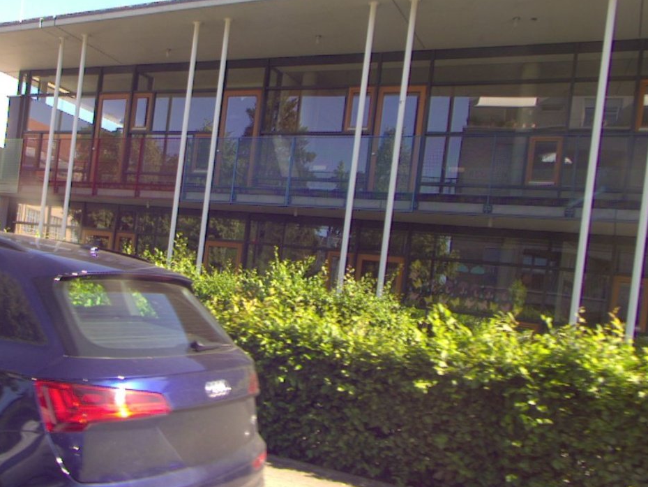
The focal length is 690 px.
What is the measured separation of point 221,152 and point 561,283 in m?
7.34

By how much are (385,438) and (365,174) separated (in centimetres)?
789

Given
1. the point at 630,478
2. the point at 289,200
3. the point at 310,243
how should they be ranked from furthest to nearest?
the point at 310,243 > the point at 289,200 > the point at 630,478

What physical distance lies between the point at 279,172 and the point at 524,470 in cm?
962

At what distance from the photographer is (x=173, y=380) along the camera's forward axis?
278 cm

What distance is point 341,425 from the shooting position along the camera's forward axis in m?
6.06

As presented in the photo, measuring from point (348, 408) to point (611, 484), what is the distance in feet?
6.62

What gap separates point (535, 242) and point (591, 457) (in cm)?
1074

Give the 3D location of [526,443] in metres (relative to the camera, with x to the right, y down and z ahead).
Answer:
(1.52, 1.48, 5.52)

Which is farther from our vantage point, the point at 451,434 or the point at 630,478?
the point at 451,434

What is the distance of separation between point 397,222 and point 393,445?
9.55m

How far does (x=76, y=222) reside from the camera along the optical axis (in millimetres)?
18589

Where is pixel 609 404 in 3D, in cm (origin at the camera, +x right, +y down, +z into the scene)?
(203, 113, 536)

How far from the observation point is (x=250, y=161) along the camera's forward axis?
14.5 m

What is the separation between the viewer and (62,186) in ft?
54.1

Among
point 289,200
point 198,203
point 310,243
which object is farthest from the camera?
point 310,243

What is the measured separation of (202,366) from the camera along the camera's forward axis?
306 centimetres

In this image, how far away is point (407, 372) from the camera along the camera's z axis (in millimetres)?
6020

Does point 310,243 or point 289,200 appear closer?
point 289,200

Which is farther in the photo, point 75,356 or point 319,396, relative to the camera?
point 319,396

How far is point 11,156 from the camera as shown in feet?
56.4

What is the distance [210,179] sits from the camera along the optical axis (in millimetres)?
14175

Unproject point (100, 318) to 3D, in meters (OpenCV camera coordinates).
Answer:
(-0.99, 0.31, 2.93)
